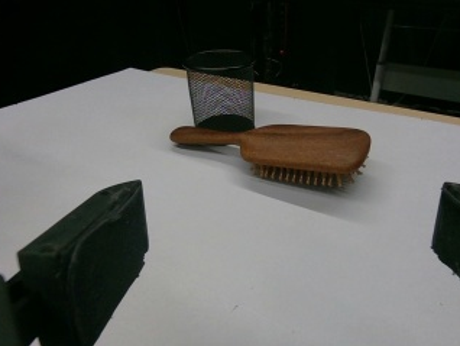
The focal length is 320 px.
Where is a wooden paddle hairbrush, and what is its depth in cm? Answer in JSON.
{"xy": [307, 155], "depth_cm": 29.7}
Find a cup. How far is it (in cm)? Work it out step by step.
Pixel: (220, 104)
Opposite edges: (190, 90), (252, 90)
Apparent size = 252 − 190 = 62 px
Real size ≈ 7.5 cm
Depth = focal length × real size / apparent size = 320 × 7.5 / 62 = 38.7 cm
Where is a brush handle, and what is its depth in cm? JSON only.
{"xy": [185, 135], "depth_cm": 38.0}
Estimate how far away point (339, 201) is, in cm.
30.6
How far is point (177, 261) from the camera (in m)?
0.248
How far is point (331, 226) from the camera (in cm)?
27.8
